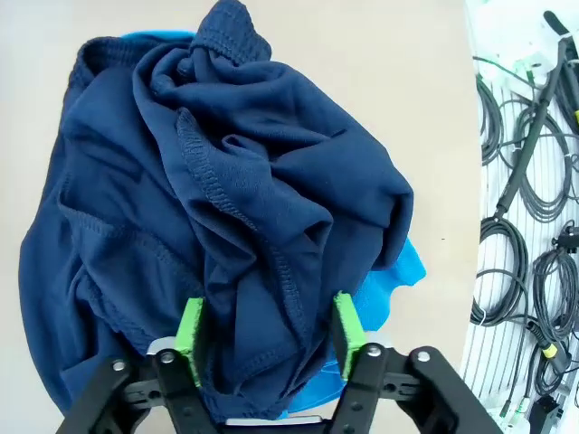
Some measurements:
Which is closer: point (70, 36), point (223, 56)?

point (223, 56)

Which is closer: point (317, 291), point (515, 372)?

point (317, 291)

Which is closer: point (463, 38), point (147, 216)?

point (147, 216)

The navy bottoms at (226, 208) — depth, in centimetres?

11.6

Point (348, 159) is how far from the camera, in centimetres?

12.5

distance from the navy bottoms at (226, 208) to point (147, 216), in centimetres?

4.4

